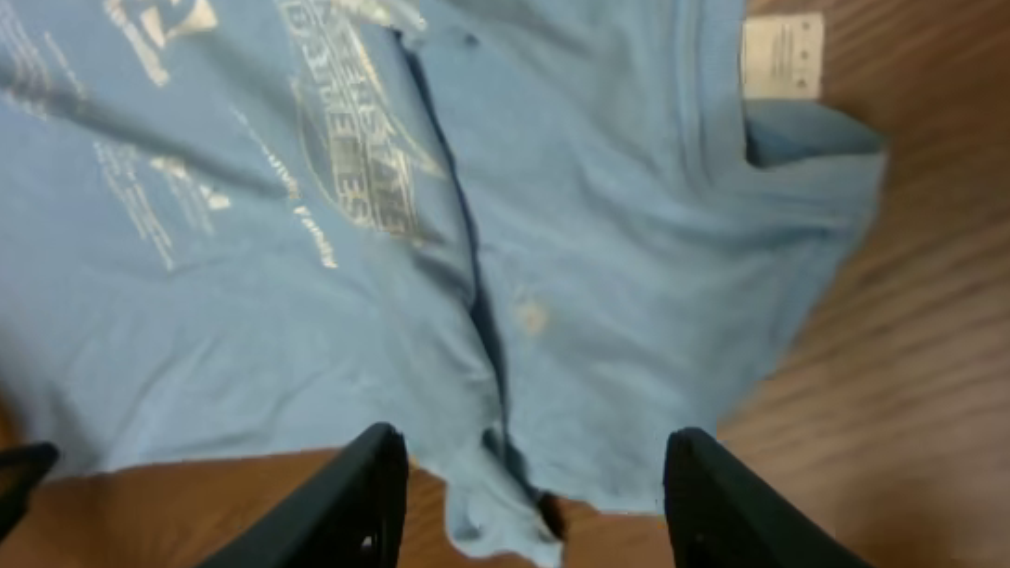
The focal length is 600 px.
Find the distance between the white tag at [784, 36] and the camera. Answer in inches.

7.6 in

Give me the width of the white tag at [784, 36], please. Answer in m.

0.024 m

